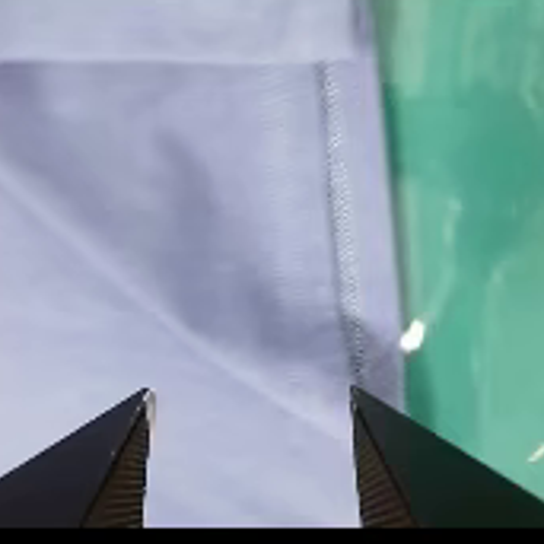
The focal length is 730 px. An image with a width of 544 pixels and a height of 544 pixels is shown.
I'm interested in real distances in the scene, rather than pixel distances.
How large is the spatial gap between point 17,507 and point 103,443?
27 mm

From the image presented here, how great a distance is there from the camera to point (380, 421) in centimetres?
14.9

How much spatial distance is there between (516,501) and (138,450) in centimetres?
7.1

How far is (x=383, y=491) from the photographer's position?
145mm

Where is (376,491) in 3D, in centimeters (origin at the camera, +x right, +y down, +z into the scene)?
(2.1, 4.5, 14.9)

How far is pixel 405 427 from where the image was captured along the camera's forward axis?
5.69 inches

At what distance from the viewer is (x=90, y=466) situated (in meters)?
0.120

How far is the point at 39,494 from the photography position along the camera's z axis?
0.354ft

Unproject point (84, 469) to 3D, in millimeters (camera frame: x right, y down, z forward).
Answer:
(-31, 33, 119)

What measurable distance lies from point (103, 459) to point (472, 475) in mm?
62

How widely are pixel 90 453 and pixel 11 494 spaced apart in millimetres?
19

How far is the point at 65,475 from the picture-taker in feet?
0.380

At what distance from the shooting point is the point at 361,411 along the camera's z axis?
0.158 meters

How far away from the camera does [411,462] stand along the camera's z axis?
0.426 ft

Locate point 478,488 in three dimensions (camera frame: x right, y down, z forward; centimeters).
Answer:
(3.3, 3.4, 11.8)

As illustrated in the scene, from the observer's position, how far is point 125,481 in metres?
0.135
